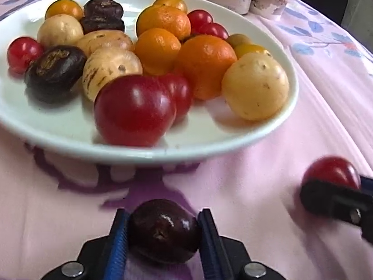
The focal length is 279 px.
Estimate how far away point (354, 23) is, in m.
1.179
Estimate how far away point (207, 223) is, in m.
0.108
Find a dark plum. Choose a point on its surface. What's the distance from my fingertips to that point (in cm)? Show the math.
Where the fingertips would meet: pixel (161, 221), depth ≈ 13.1 cm
Dark plum: pixel (165, 230), depth ≈ 10.6 cm
Ahead = object depth - fingertip depth = 10.6 - 13.1 = -2.5 cm
Right of the fingertips ≈ 0.1 cm
Down from the fingertips ≈ -0.3 cm
Total distance = √(ahead² + right² + down²) = √((-2.5)² + 0.1² + (-0.3)²) = 2.5 cm
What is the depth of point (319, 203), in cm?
12.9
